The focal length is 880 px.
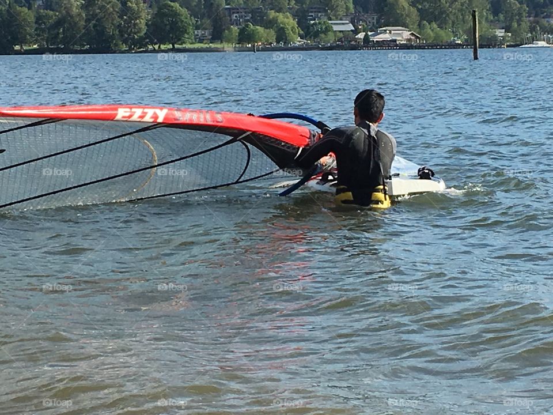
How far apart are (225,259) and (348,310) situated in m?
1.75

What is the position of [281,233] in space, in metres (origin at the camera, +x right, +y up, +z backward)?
(0.05, -0.25, -8.74)

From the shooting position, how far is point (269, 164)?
10.7 m

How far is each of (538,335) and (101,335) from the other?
278 centimetres

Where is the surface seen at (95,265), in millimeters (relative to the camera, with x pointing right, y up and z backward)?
(-1526, -489, -7473)

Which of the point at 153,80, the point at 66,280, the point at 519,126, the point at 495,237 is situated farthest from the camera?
the point at 153,80

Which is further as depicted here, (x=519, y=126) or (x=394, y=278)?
(x=519, y=126)

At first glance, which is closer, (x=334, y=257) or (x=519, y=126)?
(x=334, y=257)

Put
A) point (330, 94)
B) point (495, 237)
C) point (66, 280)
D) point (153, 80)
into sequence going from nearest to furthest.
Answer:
point (66, 280), point (495, 237), point (330, 94), point (153, 80)

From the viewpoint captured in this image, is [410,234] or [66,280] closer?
[66,280]

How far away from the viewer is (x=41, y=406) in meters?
4.62

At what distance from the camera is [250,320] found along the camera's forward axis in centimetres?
600

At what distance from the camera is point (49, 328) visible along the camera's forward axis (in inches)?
228

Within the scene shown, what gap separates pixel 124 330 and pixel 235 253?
231cm

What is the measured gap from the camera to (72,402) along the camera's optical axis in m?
4.66

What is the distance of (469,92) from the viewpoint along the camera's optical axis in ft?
102

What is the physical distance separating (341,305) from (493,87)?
2972 cm

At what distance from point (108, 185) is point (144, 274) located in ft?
10.0

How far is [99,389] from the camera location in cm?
480

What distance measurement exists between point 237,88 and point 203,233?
26.8 meters

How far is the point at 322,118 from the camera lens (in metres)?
21.8

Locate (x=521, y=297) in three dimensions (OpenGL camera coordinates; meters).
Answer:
(1.76, -0.65, -6.38)

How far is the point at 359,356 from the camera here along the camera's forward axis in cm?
536
